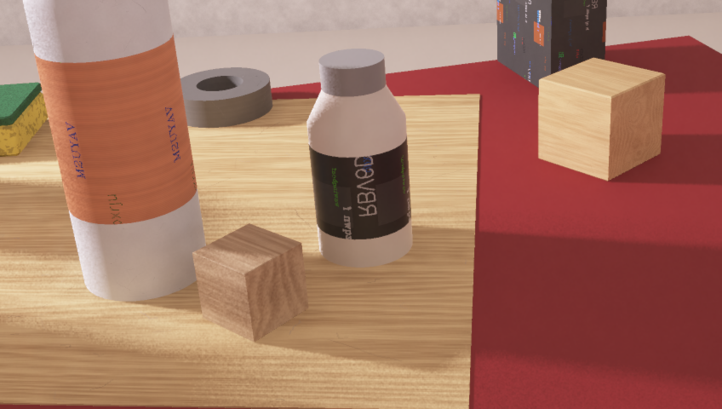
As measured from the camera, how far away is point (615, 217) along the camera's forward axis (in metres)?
0.506

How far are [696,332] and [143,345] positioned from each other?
231 mm

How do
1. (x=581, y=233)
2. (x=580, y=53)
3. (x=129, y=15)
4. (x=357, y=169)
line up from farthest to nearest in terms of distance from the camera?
(x=580, y=53), (x=581, y=233), (x=357, y=169), (x=129, y=15)

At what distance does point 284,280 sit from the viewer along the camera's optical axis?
16.93 inches

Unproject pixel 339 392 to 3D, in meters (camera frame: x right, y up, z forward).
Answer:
(-0.008, -0.073, 0.389)

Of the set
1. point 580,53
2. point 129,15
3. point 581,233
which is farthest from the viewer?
point 580,53

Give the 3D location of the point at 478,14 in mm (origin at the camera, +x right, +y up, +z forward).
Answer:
(457, 740, 3912)

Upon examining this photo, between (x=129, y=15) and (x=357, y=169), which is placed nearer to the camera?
(x=129, y=15)

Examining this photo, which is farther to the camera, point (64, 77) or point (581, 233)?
point (581, 233)

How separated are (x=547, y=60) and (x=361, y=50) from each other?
23.3cm

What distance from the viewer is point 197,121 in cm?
66.0

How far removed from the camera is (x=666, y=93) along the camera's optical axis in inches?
25.97

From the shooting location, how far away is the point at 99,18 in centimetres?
40.7

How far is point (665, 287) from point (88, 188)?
25.8 centimetres

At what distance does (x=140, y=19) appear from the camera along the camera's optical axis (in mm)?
416

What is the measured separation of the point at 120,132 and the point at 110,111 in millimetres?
10

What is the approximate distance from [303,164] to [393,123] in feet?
0.487

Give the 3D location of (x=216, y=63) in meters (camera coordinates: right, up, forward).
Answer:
(-0.533, 0.520, 3.698)

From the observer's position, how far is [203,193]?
56.6 centimetres

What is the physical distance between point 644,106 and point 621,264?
120mm

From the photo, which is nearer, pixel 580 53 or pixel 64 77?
pixel 64 77

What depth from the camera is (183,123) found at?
1.488 feet

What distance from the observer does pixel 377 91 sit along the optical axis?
1.486ft
